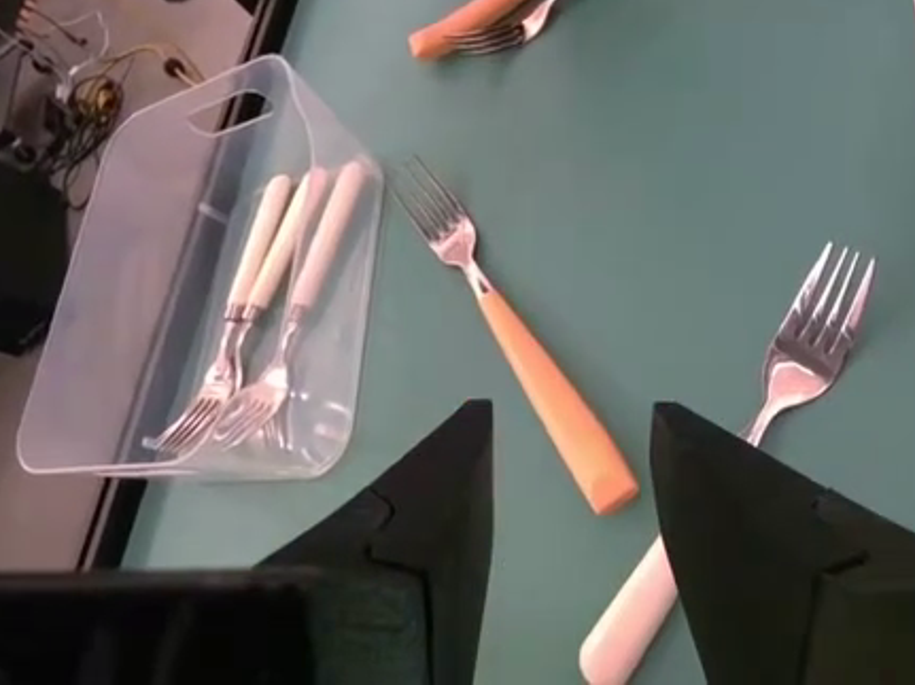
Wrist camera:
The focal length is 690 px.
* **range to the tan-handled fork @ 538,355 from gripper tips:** 17 centimetres.
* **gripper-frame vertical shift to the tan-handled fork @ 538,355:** Down by 6 centimetres.
